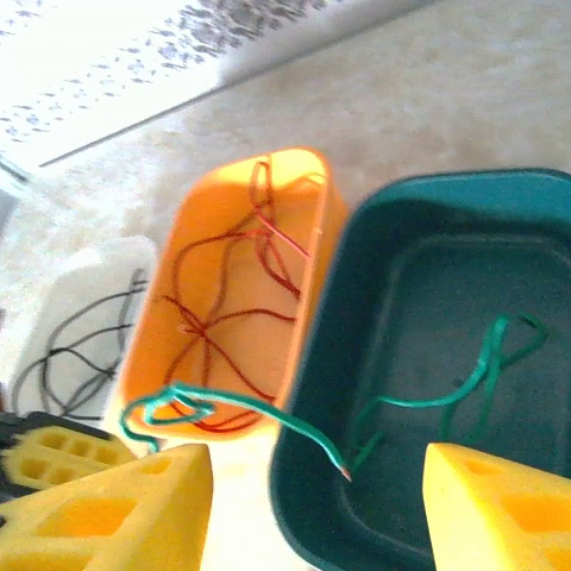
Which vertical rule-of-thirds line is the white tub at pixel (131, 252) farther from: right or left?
right
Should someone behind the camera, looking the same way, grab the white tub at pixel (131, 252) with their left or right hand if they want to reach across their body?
right
